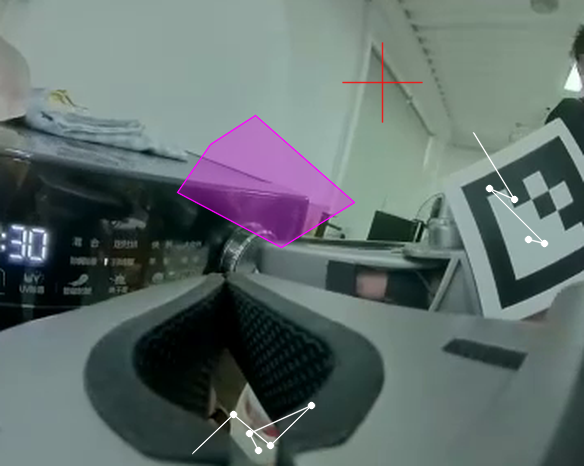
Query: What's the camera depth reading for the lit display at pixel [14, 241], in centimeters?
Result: About 8.4 cm.
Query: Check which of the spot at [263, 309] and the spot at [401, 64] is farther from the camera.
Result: Probably the spot at [401, 64].
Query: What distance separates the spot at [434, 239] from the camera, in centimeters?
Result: Depth: 12.9 cm.
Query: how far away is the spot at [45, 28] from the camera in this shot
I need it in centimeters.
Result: About 31.3 cm from the camera.
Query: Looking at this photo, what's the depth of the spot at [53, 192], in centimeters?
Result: About 9.3 cm.
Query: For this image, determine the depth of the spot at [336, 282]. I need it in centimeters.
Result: Estimated at 14.6 cm.
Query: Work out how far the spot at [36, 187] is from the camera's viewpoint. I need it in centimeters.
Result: 8.5 cm, roughly.
